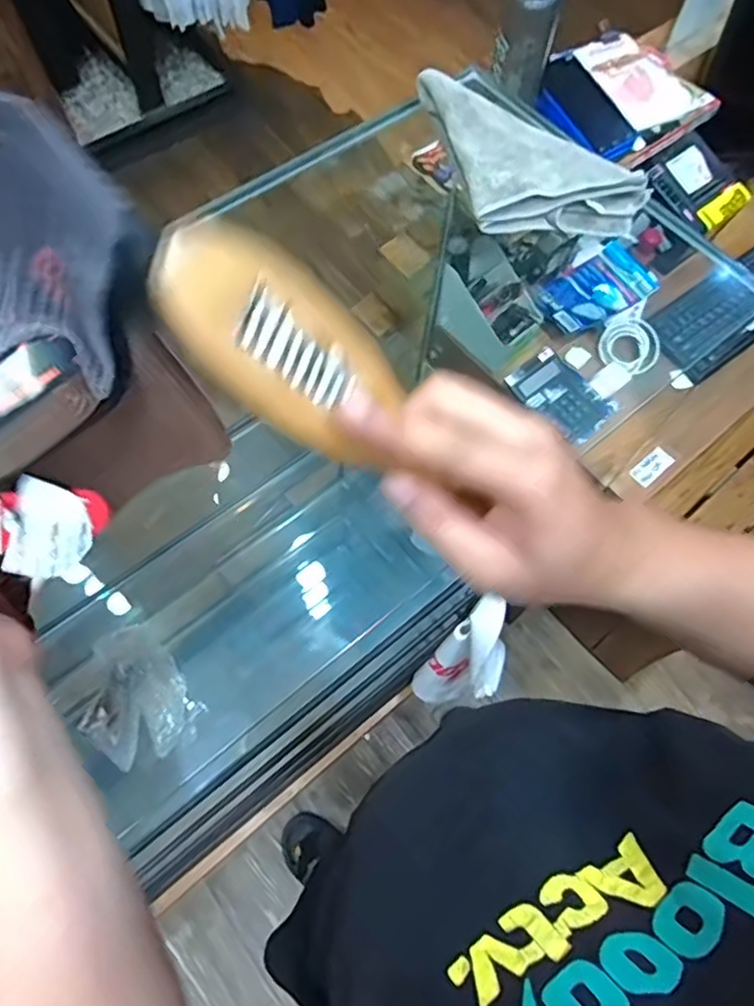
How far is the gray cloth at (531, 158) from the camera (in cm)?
60.3
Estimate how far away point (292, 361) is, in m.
0.227
